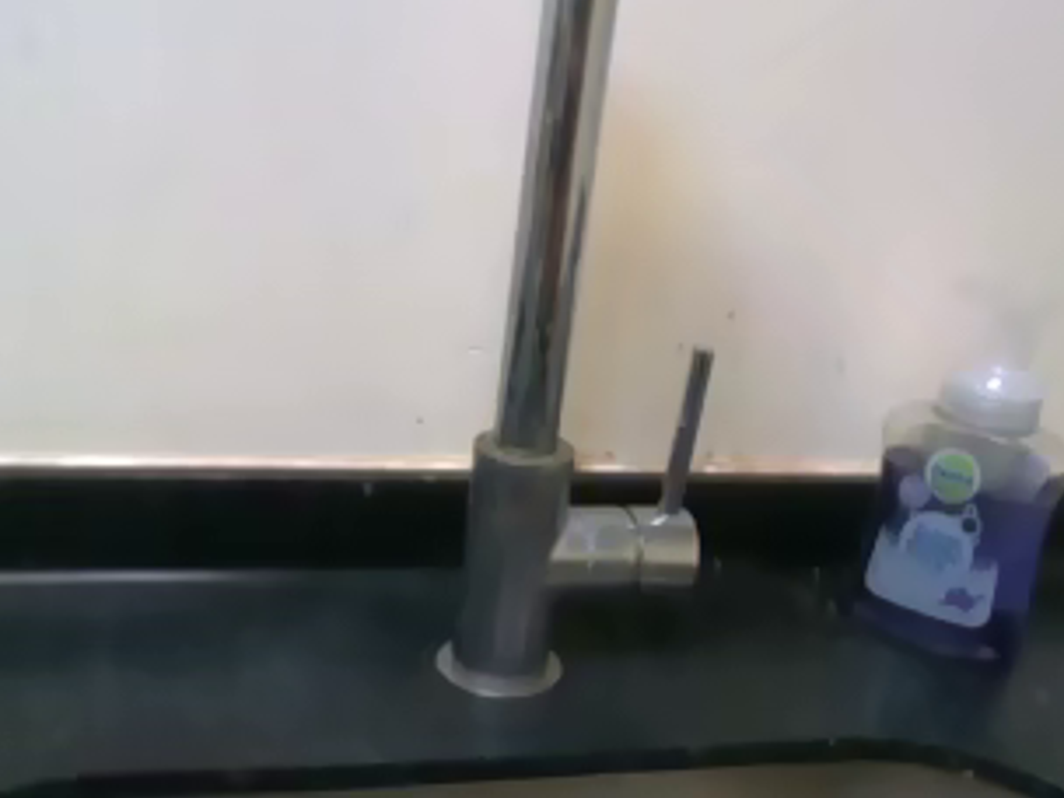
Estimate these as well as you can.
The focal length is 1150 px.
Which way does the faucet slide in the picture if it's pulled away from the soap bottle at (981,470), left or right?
Left
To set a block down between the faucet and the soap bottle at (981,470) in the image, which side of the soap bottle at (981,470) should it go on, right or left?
Left
